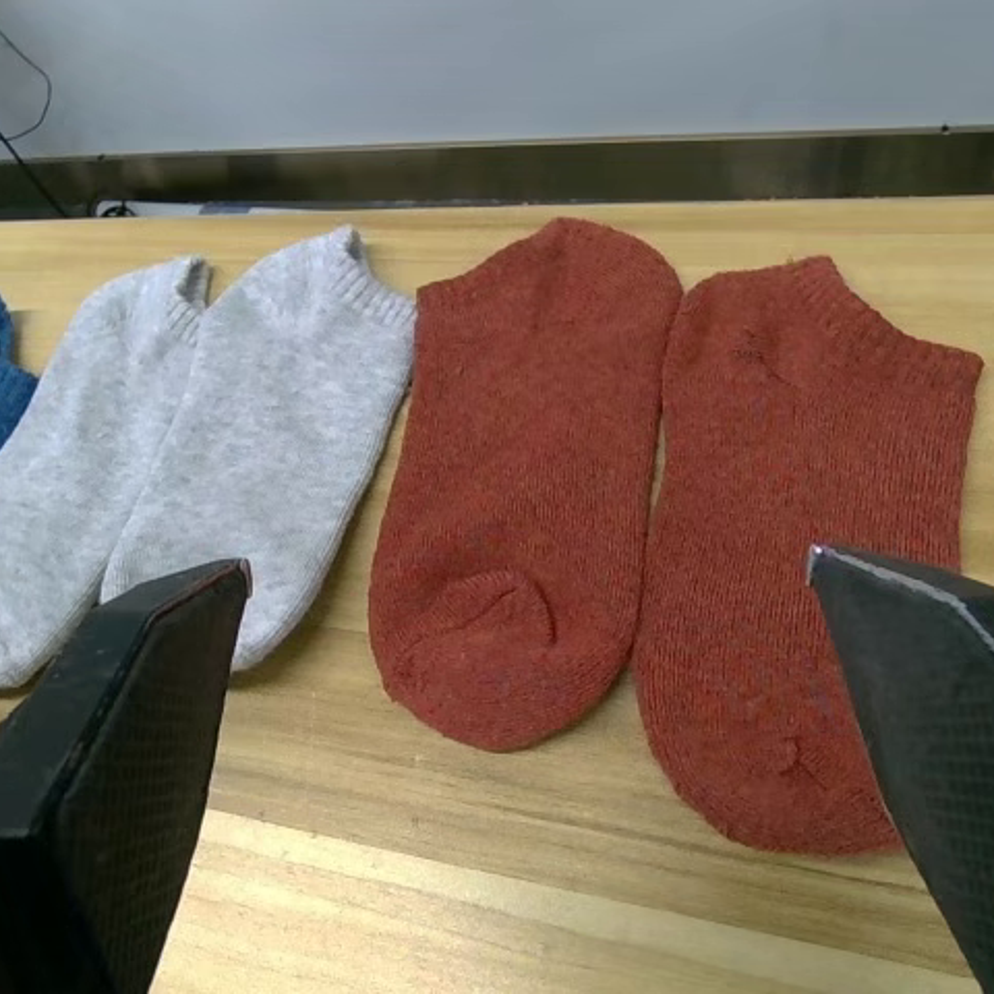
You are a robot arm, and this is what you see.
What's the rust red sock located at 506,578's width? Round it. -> 8 cm
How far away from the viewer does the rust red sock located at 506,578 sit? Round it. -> 23 cm
